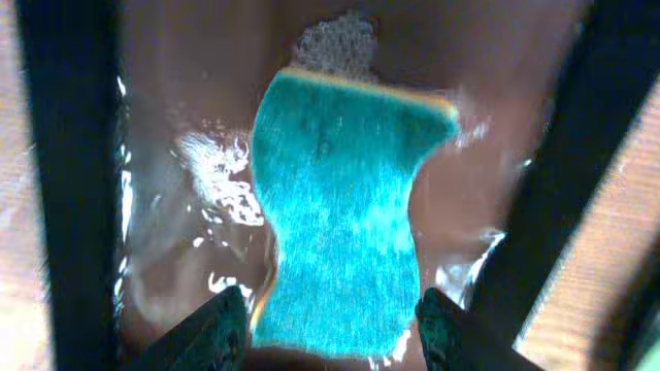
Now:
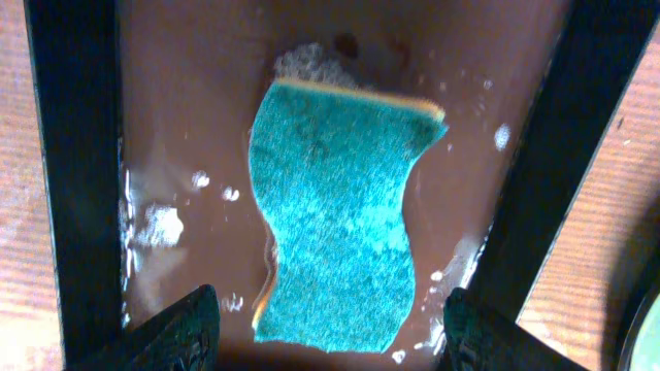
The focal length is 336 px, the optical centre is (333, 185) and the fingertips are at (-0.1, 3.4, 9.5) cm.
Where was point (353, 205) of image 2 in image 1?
[358, 204]
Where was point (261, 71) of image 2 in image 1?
[273, 52]
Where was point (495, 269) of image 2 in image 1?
[504, 273]
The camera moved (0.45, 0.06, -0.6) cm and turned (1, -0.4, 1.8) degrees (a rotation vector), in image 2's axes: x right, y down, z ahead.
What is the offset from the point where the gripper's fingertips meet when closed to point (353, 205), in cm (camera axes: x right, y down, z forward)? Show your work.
In image 1: (358, 204)
Lens distortion: small
With the camera's turn undone = (358, 204) rotated by (-1, 0.4, -1.8) degrees = (361, 209)
Disparity in x = 361 - 353 = 8 px, too small to triangulate
Estimated depth ~ 15.7 cm
Right of the camera = (x - centre x) * depth / focal length = (353 - 333) * 15.7 / 336 = 0.9 cm
Down from the camera = (y - centre y) * depth / focal length = (205 - 185) * 15.7 / 336 = 0.9 cm
From the fingertips = (right, down, depth) - fingertips = (0.9, 0.9, 15.7) - (-0.1, 3.4, 9.5) = (1.0, -2.5, 6.2) cm
Between the fingers? no
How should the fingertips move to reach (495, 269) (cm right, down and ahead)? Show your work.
In image 1: (504, 273)
Lens distortion: small
With the camera's turn undone = (504, 273) rotated by (-1, 0.4, -1.8) degrees = (511, 274)
Disparity in x = 511 - 495 = 16 px
Pixels from centre = 511 - 333 = 178 px
Depth = (focal length * move right - pixels from centre * move ahead) / disparity = (336 * 0.45 - 178 * (-0.6)) / 16 = (151.2 - (-106.8)) / 16 = 258 / 16 = 16.1 cm
Right of the camera = (x - centre x) * depth / focal length = (495 - 333) * 16.1 / 336 = 7.8 cm
Down from the camera = (y - centre y) * depth / focal length = (269 - 185) * 16.1 / 336 = 4.0 cm
From the fingertips = (right, down, depth) - fingertips = (7.8, 4.0, 16.1) - (-0.1, 3.4, 9.5) = (7.9, 0.6, 6.6) cm
Between the fingers? no
